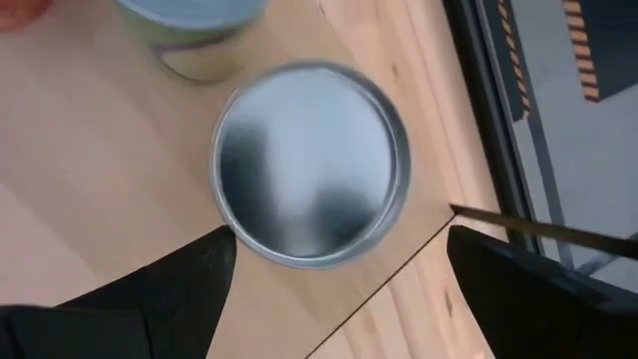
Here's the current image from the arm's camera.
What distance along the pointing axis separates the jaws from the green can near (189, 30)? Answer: 28 mm or so.
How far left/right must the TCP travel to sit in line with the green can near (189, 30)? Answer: About 55 mm left, I think.
